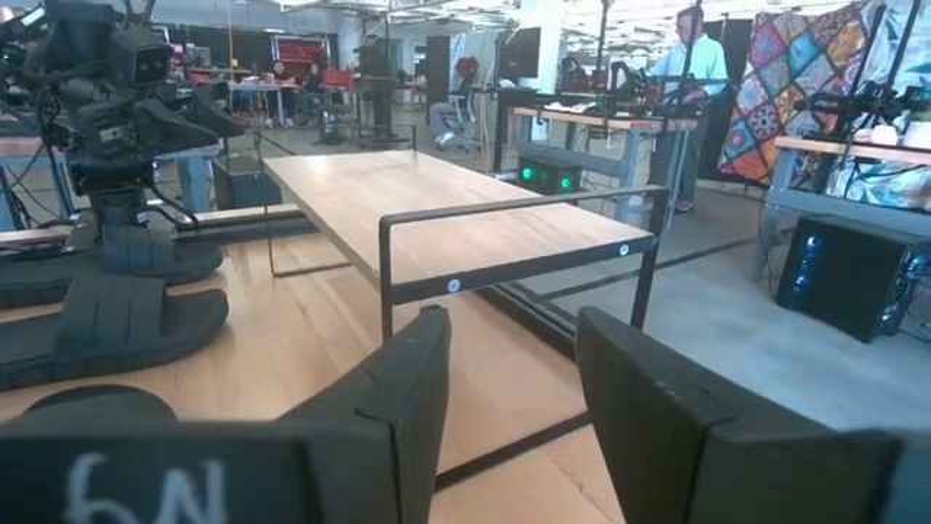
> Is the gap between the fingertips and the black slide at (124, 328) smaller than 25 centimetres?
no
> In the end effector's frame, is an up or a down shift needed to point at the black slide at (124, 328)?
down
